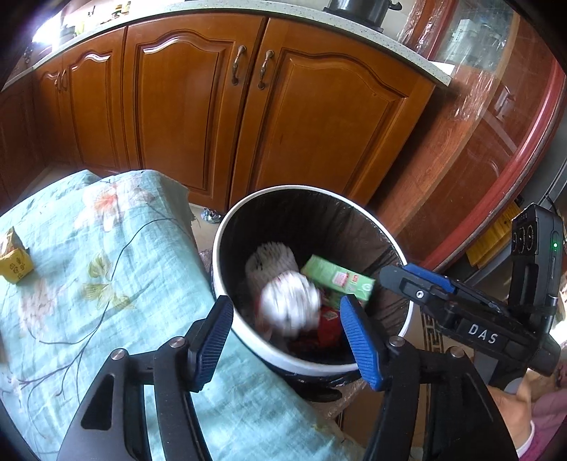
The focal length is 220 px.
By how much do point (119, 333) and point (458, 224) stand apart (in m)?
0.626

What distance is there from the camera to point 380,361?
0.065 meters

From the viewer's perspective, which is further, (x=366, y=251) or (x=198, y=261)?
(x=366, y=251)

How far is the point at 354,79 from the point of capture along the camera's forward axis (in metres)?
0.406

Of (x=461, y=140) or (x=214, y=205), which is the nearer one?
(x=461, y=140)

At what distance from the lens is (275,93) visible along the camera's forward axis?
0.463m

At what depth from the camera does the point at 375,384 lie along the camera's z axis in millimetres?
61

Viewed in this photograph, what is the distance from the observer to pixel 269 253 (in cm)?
23.9

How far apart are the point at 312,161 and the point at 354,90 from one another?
0.238 metres

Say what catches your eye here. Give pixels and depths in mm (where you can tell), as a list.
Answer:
- floral cloth (106,284): 137 mm
- trash bin (227,248): 195 mm
- green carton (337,280): 237 mm
- yellow wrapper (14,262)
- blurred white crumpled wad (291,305): 189 mm
- ribbed white foam sleeve (271,259): 235 mm

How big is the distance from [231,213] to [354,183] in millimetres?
529

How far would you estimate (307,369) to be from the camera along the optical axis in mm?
137

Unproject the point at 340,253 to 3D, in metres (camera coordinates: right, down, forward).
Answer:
(0.067, 0.013, 0.274)

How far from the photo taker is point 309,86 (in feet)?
1.435

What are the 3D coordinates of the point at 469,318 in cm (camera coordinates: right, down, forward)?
(10.3, 4.2, 8.9)

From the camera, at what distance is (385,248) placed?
9.14 inches

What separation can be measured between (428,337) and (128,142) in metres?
1.439

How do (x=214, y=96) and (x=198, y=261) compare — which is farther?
(x=214, y=96)
